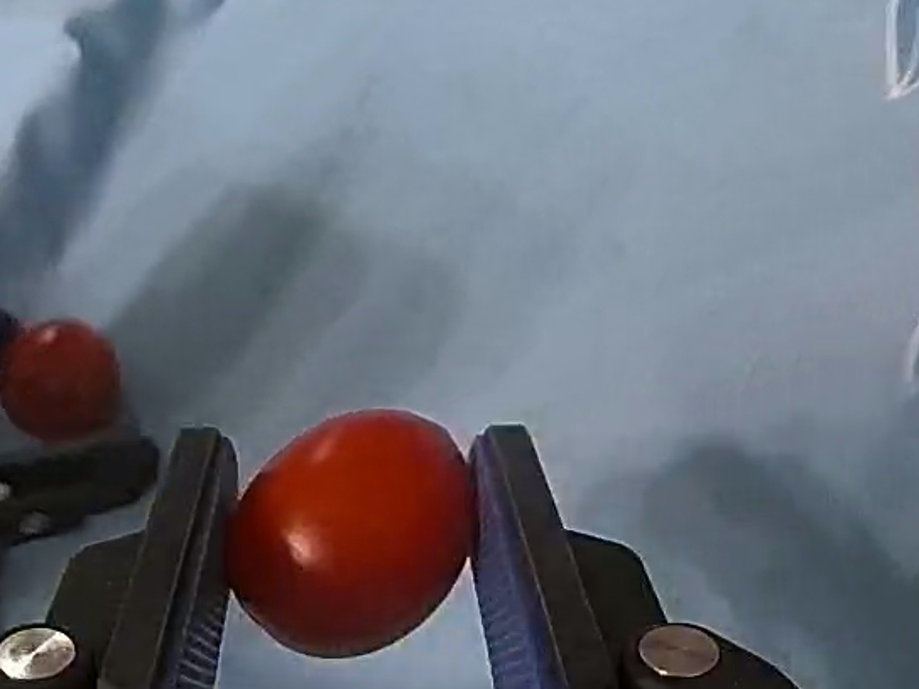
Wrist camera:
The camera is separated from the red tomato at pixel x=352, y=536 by 10.6 cm.
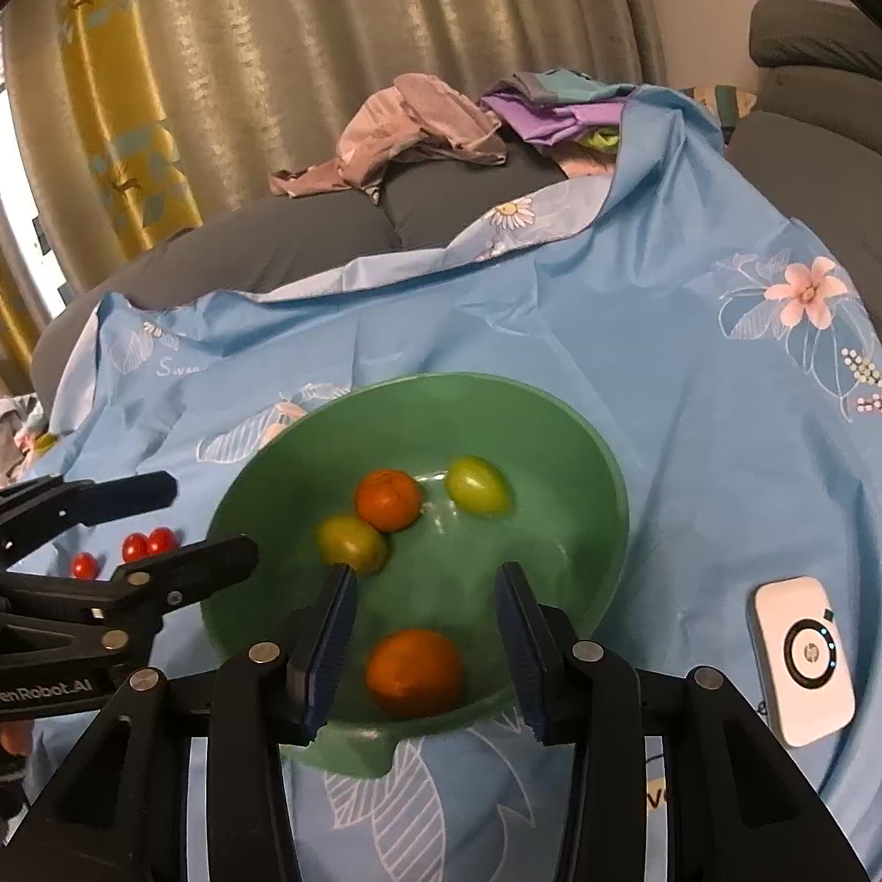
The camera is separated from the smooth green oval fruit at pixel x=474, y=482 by 25.1 cm.
